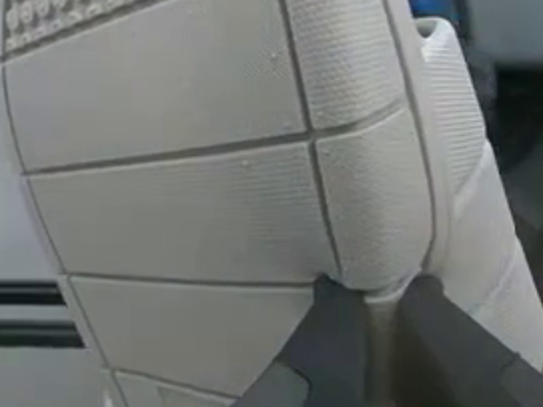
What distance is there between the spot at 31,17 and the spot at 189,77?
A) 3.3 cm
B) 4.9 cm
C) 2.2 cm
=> B) 4.9 cm
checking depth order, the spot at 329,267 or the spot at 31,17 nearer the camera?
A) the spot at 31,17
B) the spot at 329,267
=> B) the spot at 329,267
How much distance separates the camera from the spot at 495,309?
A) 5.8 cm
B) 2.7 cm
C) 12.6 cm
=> C) 12.6 cm
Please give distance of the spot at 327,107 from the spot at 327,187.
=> 1.2 cm
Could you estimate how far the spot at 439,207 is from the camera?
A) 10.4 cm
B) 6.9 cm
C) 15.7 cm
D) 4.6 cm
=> A) 10.4 cm
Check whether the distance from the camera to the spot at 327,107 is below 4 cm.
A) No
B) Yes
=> A) No
